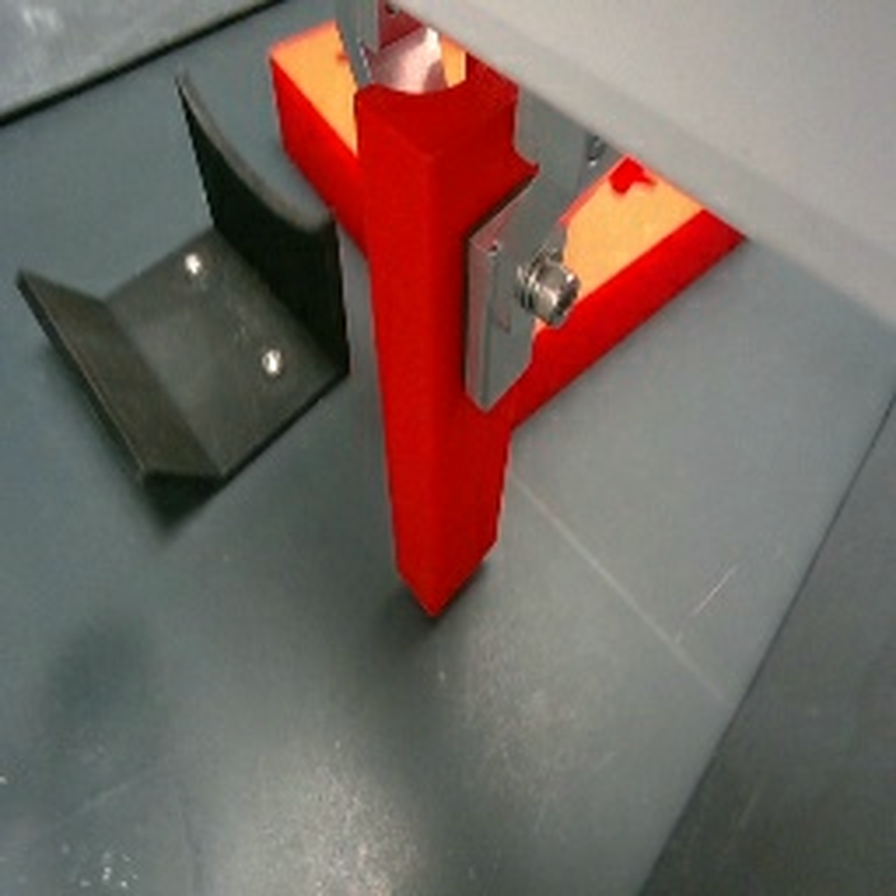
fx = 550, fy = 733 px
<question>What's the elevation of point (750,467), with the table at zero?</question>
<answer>~0 mm.</answer>
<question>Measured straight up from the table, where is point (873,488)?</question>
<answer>~15 mm.</answer>
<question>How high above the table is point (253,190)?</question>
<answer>~56 mm.</answer>
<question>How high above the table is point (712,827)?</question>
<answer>~16 mm.</answer>
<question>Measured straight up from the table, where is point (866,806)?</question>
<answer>~43 mm.</answer>
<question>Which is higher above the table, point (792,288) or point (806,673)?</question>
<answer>Point (806,673).</answer>
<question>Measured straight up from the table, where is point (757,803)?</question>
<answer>~23 mm.</answer>
